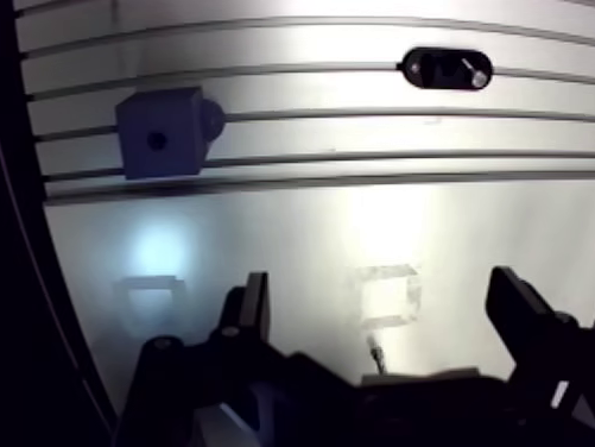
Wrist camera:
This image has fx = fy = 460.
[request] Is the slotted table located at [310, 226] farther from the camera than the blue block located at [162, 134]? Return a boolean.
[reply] True
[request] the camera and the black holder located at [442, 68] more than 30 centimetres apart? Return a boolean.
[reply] True
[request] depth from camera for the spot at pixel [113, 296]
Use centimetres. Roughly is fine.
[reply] 55 centimetres
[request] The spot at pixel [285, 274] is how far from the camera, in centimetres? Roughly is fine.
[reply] 55 centimetres
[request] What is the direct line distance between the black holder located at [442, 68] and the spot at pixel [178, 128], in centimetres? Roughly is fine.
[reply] 27 centimetres
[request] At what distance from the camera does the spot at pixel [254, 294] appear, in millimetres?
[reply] 146 millimetres
